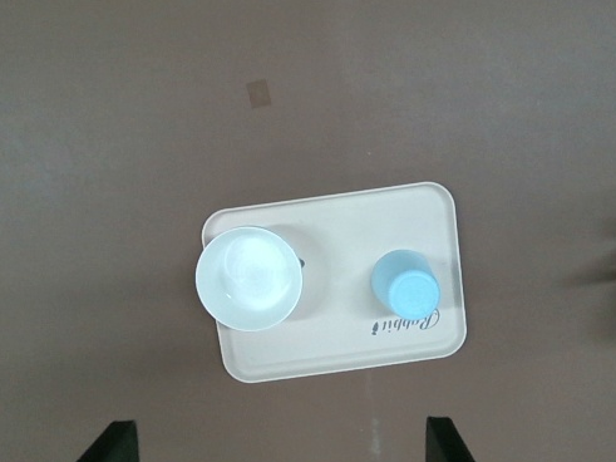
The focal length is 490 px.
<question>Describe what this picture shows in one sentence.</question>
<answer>A top-down view shows a white tray with a pale bowl at its left end and a light blue cup on its right side, on a brownish-grey surface, with dark gripper tips at the bottom edge.</answer>
<question>do i go right to grab the light blue cup @ column 405, row 285? Format: JSON</question>
<answer>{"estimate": true}</answer>
<question>how much further does the gripper need to advance to be level with the light blue cup @ column 405, row 285
Use centimeters. Format: JSON</question>
<answer>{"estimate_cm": 35.3}</answer>
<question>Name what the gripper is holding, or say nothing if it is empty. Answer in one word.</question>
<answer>Nothing</answer>
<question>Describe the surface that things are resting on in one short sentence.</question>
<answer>The surface is plain, smooth and brownish-grey.</answer>
<question>find the forward offset of the white bowl @ column 250, row 280 from the fingertips along the gripper's pointing direction
Use centimeters. Format: JSON</question>
<answer>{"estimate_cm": 42.2}</answer>
